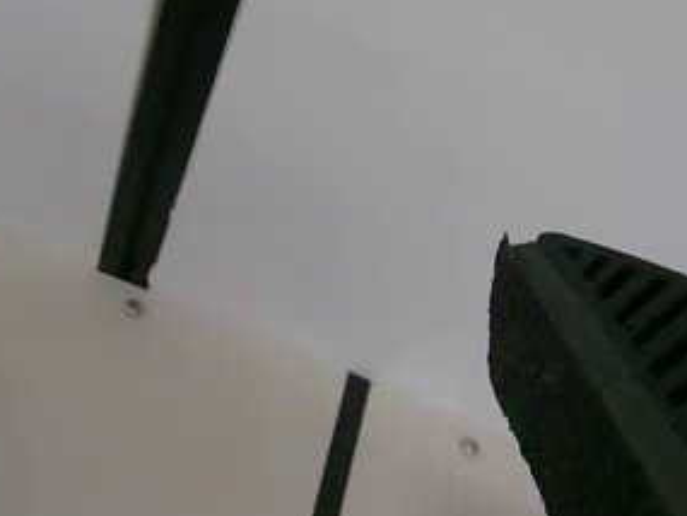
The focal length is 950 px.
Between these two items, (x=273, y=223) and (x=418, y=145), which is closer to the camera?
(x=418, y=145)

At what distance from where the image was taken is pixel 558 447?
0.099 metres

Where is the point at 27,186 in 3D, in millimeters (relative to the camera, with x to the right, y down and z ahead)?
(-212, -48, 616)

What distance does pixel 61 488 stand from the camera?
0.572m

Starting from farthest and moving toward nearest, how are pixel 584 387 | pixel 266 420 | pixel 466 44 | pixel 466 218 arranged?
pixel 266 420, pixel 466 218, pixel 466 44, pixel 584 387

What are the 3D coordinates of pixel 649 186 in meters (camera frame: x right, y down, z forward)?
(0.156, -0.037, 0.507)

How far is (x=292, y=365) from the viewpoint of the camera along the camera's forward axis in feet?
2.235

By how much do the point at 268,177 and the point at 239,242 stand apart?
0.221 ft

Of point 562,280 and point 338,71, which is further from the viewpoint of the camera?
point 338,71

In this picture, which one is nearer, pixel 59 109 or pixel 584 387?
pixel 584 387

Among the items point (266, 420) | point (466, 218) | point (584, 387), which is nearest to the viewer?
point (584, 387)

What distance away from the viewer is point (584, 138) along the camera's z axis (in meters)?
0.489

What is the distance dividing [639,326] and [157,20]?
0.427 m

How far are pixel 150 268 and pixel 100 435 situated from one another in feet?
0.397

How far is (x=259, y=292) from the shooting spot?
0.648m

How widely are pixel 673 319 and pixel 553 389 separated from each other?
0.045 feet

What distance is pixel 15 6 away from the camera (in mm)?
499

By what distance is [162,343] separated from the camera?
2.143ft

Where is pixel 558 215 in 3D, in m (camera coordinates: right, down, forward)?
(0.116, -0.024, 0.534)

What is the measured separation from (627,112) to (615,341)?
0.401m

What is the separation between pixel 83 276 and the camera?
2.170 ft

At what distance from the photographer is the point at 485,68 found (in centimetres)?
46.8

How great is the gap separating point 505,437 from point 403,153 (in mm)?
275
